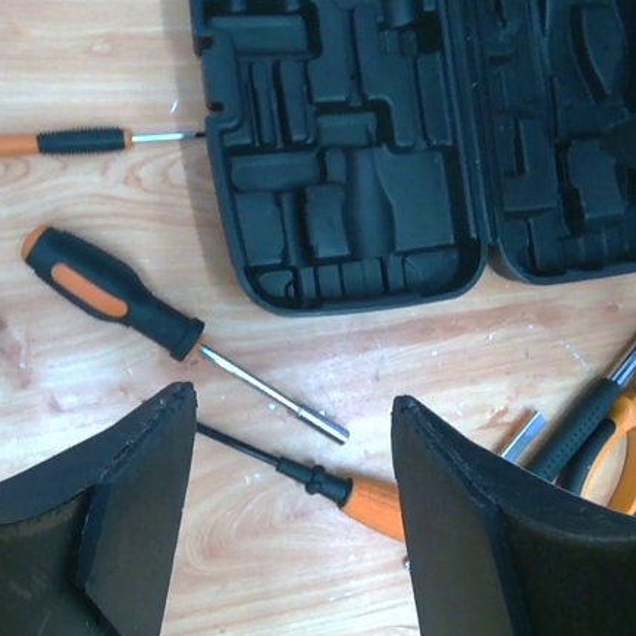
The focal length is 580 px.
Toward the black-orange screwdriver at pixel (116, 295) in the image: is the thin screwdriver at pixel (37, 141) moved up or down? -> down
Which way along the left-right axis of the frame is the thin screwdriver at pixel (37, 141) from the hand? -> left
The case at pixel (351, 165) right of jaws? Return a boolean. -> true
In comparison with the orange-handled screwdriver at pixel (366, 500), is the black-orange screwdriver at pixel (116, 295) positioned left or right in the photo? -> left
